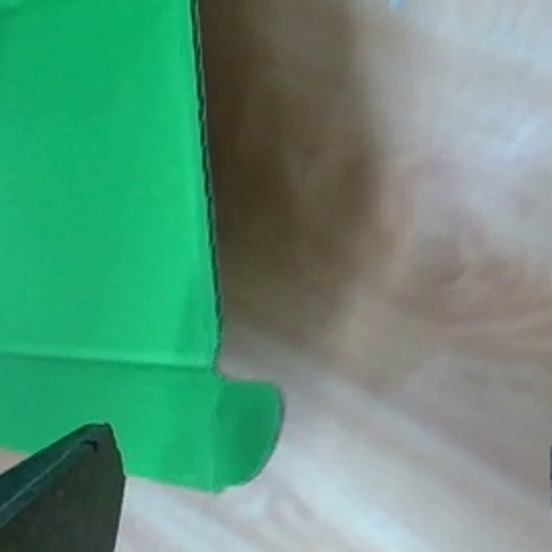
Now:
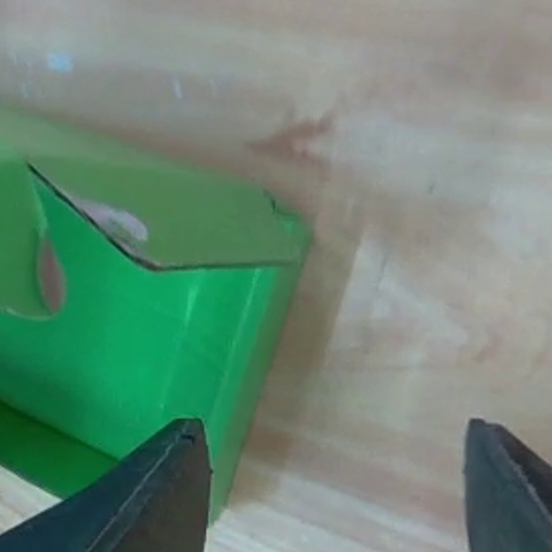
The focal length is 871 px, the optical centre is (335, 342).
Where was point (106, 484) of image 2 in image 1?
on the gripper
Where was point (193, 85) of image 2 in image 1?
out of view
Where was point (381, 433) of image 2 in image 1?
out of view
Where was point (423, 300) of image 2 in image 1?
out of view
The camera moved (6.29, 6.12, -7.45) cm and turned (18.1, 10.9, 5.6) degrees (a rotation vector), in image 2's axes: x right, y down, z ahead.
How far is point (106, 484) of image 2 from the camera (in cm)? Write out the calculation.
In image 1: it moves with the camera, so can't triangulate
Depth ~ 11.4 cm
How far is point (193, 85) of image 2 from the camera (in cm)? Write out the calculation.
In image 1: out of view, so can't triangulate
Depth ~ 22.4 cm
